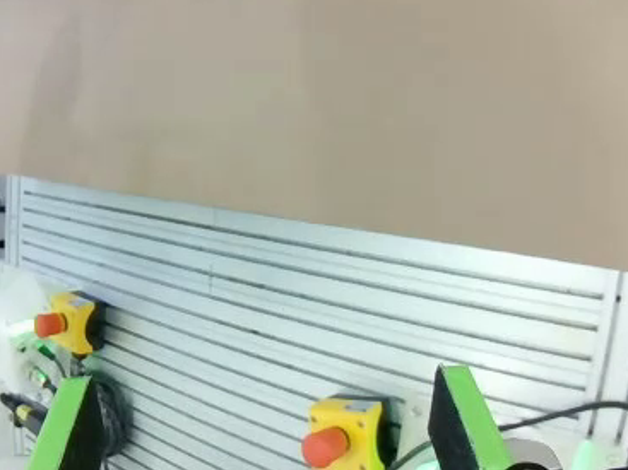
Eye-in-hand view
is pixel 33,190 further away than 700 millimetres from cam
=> yes
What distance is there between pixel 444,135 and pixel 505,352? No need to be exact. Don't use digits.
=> two hundred forty-seven millimetres
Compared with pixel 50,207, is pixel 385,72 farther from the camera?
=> no
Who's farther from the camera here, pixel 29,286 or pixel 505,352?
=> pixel 29,286
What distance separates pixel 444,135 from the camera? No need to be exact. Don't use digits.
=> four hundred sixty-nine millimetres
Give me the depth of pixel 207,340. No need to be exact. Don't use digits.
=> eight hundred eight millimetres
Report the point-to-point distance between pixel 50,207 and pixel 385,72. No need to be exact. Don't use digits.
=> seven hundred fourteen millimetres
